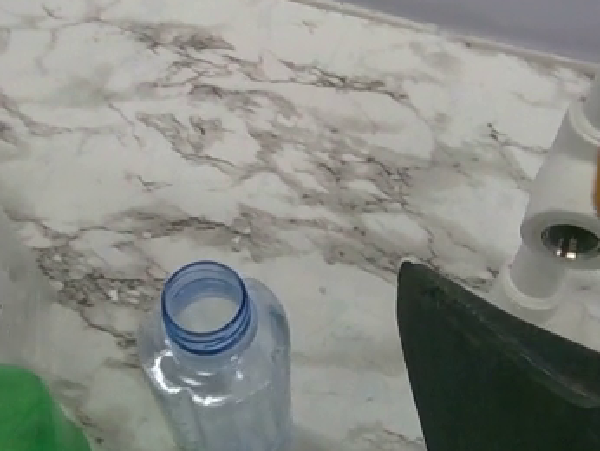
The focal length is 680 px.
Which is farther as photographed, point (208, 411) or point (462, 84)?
point (462, 84)

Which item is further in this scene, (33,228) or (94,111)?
(94,111)

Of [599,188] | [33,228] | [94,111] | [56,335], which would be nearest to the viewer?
[599,188]

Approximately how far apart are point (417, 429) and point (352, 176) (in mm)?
174

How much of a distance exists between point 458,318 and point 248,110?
414 mm

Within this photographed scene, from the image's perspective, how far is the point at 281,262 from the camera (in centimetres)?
43.8

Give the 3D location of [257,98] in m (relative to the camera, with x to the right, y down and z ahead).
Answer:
(-0.033, -0.098, 0.517)

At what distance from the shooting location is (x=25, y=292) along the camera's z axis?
14.17 inches

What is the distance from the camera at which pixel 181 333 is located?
22.0cm

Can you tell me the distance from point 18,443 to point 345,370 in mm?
194

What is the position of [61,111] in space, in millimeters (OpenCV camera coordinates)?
(-185, -88, 507)

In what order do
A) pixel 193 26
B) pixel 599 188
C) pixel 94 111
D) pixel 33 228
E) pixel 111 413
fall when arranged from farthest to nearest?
pixel 193 26 → pixel 94 111 → pixel 33 228 → pixel 111 413 → pixel 599 188

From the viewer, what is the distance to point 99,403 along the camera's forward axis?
0.38m

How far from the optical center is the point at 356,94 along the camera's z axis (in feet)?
1.71

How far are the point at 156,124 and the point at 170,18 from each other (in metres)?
0.12

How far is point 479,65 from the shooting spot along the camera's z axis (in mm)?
538

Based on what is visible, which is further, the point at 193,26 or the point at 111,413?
the point at 193,26

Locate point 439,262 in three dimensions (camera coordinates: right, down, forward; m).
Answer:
(0.086, 0.023, 0.441)

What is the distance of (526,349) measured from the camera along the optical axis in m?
0.10

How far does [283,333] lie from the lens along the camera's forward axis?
0.25m

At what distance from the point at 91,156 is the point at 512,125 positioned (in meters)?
0.30

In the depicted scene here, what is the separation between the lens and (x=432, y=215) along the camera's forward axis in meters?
0.46

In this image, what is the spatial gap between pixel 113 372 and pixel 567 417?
1.152 ft
